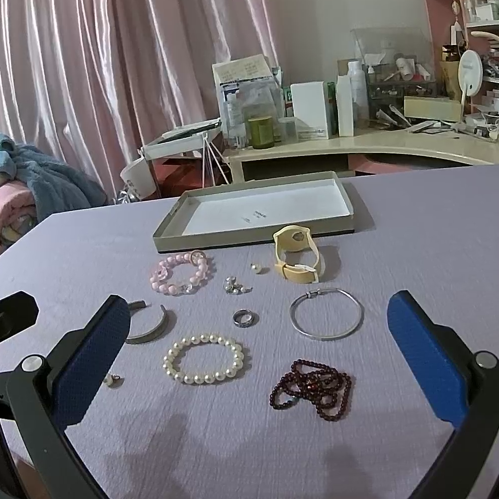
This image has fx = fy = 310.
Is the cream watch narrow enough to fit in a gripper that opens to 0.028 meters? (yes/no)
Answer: no
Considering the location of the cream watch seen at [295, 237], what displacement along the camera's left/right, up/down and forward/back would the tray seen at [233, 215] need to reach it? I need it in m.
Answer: right 0.089 meters; down 0.025 meters; back 0.148 meters
